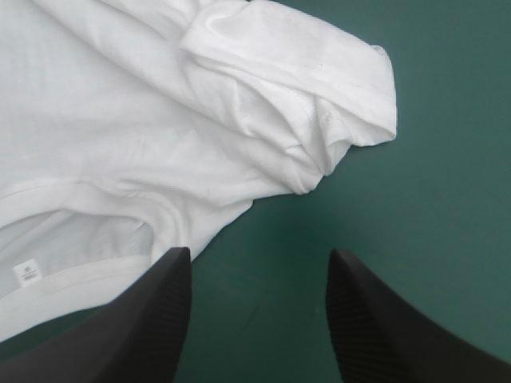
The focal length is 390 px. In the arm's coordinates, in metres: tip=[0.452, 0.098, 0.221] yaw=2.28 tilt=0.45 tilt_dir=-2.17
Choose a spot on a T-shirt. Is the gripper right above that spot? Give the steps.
T-shirt: at (155, 115)
Going straight down, the gripper lands at: (280, 237)
Error right in the image ≈ -0.085 m
Error up in the image ≈ 0.079 m
Image right, in the arm's axes = (cos(yaw), sin(yaw)) = (cos(2.28), sin(2.28)) = (-0.651, 0.759)
Image up, in the arm's axes = (-sin(yaw), cos(yaw)) = (-0.759, -0.651)
Move = error right × image right + error up × image up = -0.085 × (-0.651, 0.759) + 0.079 × (-0.759, -0.651) = (-0.005, -0.116) m
Goal = tip + move = (0.452, 0.098) + (-0.005, -0.116) = (0.447, -0.018) m
Distance to move = √((-0.005)² + (-0.116)²) = 0.116 m
Lined up (within 0.02 m)? 0.116 ≥ 0.02, so no
